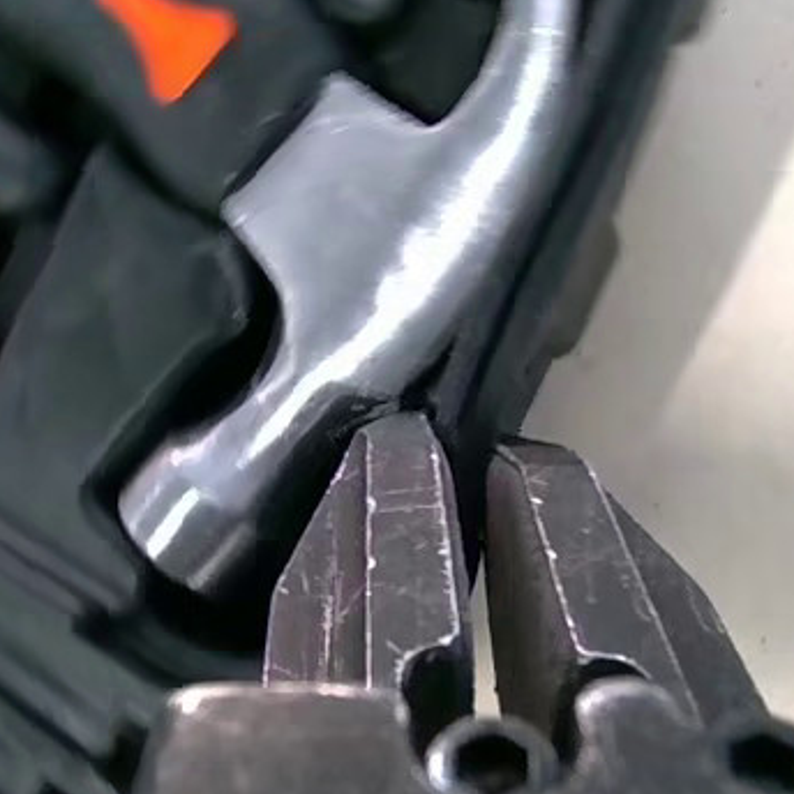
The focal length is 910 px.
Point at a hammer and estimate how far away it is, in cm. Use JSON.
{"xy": [375, 220], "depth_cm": 10.2}
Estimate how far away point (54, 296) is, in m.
0.111
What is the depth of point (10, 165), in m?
0.109
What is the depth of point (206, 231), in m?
0.107
